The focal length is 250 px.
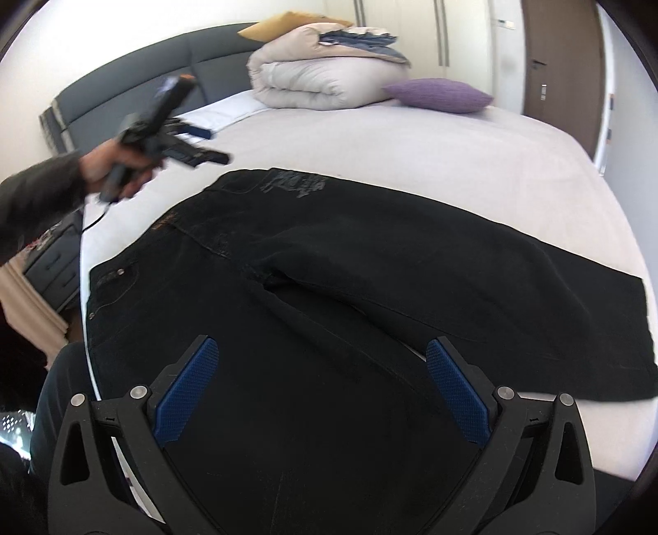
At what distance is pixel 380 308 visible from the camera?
170 millimetres

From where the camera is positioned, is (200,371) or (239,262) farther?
(239,262)

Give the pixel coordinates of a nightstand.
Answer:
(54, 268)

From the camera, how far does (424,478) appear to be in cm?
9.2

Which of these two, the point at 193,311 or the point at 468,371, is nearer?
the point at 468,371

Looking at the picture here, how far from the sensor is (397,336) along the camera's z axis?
0.526ft

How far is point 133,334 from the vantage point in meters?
0.18

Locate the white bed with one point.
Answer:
(411, 139)

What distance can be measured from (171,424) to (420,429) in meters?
0.12

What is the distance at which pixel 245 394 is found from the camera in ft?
0.47

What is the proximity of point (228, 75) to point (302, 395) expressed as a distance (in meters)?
1.84

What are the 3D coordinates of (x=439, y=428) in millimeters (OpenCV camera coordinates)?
(64, 88, 112)

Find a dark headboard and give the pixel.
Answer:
[136,90]

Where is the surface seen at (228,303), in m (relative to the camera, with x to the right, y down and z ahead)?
(-0.082, 0.027, 0.202)

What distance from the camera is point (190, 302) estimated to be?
0.21 m

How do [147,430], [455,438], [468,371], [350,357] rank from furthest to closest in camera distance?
[350,357] → [455,438] → [468,371] → [147,430]

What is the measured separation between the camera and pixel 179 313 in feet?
0.65

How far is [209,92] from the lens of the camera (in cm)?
120.6

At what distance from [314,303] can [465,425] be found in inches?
5.50

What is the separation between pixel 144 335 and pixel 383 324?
20.6 cm
